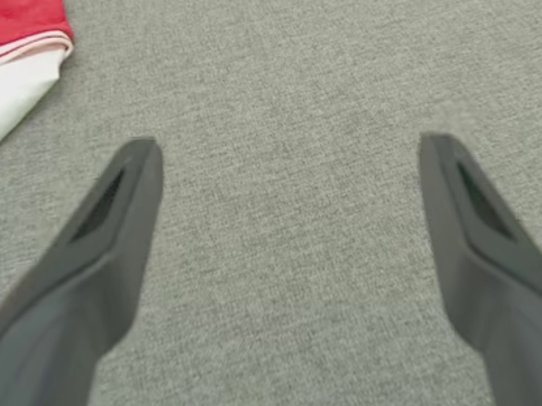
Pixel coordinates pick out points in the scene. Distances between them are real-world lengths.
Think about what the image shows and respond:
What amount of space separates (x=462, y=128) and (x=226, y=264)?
0.310 feet

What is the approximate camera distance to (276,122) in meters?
0.236

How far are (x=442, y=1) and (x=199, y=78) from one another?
4.39 inches

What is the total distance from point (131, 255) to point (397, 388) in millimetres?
110

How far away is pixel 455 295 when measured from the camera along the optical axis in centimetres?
8.8

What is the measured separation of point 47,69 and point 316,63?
0.109 meters

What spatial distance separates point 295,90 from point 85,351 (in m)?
0.179

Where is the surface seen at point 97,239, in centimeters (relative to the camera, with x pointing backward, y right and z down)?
(-8.6, -2.3, 0.5)

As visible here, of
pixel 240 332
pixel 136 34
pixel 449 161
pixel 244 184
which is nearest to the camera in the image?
pixel 449 161

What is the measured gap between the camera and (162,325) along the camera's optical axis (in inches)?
7.59

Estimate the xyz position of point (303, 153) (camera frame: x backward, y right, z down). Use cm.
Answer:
(-22.5, 1.1, -1.7)

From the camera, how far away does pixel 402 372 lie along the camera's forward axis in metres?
0.179

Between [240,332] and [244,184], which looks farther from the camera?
[244,184]

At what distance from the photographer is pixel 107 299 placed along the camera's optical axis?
85 millimetres

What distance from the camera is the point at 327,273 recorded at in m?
0.197

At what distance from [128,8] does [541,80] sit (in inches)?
7.26

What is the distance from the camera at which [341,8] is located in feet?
0.903

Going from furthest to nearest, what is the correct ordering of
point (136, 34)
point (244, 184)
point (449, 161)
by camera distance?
point (136, 34)
point (244, 184)
point (449, 161)

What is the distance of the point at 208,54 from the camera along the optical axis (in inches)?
10.40

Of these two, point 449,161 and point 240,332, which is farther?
point 240,332

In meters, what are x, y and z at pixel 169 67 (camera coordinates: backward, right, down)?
(-0.262, -0.043, -0.056)

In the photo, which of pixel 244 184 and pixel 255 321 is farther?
pixel 244 184

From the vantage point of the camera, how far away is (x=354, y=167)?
219 millimetres
